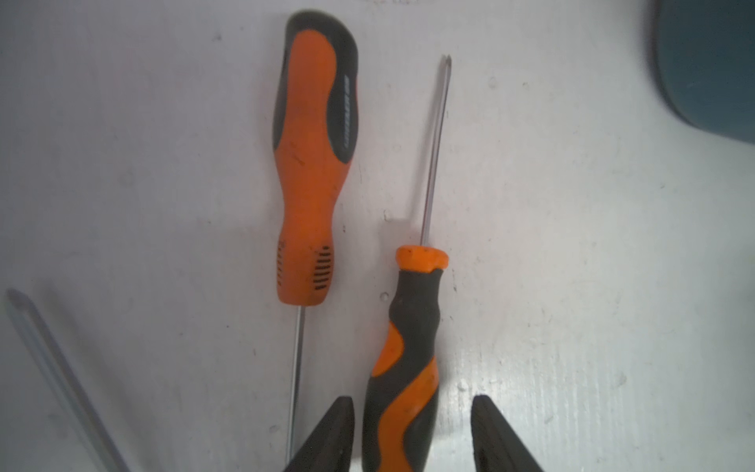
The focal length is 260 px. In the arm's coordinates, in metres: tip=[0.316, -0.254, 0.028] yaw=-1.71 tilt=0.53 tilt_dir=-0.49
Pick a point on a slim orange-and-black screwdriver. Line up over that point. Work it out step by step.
Slim orange-and-black screwdriver: pixel (408, 359)
Spot straight below the gripper: (394, 397)
Gap right in the image ≈ 0.004 m
Gap up in the image ≈ 0.013 m
Image right, in the arm's axes = (cos(yaw), sin(yaw)) = (cos(-1.71), sin(-1.71)) = (-0.139, -0.990)
Image up, in the arm's axes = (-sin(yaw), cos(yaw)) = (0.990, -0.139)
Move = gap right · image right + gap up · image up = 0.004 · (-0.139, -0.990) + 0.013 · (0.990, -0.139) = (0.012, -0.006) m
Target = tip + move = (0.316, -0.254) + (0.012, -0.006) = (0.328, -0.260) m
Length of the move = √(0.012² + (-0.006)²) = 0.013 m
Lined up already (within 0.02 m)? 0.013 < 0.02, so yes
